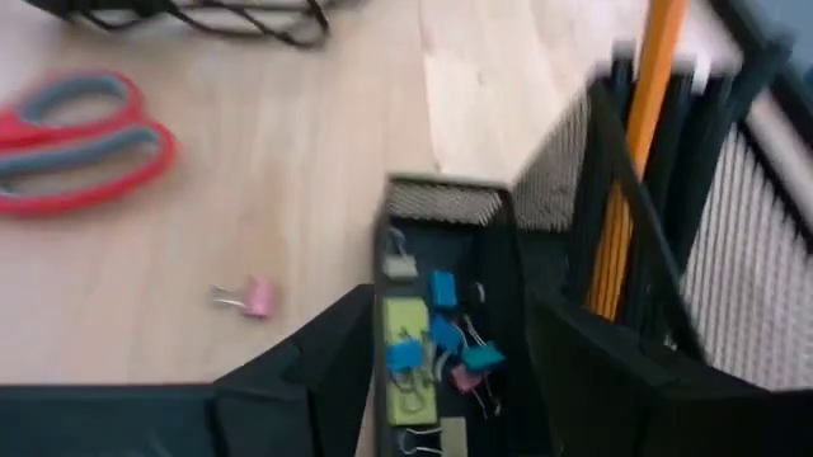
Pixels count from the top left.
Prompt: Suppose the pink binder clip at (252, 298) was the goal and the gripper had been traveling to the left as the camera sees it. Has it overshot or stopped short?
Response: stopped short

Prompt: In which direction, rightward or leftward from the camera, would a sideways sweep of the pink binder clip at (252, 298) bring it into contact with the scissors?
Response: leftward

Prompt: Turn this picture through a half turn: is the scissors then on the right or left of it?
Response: right

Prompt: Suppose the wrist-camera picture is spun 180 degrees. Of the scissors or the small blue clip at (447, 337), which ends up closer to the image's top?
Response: the small blue clip

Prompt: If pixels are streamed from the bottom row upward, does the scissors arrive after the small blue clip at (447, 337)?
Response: yes

